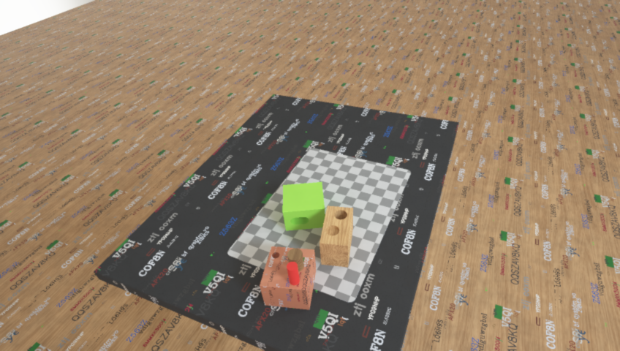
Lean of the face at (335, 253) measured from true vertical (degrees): 0
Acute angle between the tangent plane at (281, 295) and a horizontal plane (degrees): 90
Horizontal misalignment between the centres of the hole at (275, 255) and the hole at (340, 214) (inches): 6
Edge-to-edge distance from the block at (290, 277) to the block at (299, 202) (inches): 3
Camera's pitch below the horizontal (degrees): 40
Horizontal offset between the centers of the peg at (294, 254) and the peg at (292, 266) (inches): 1
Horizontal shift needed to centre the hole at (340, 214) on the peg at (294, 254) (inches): 5
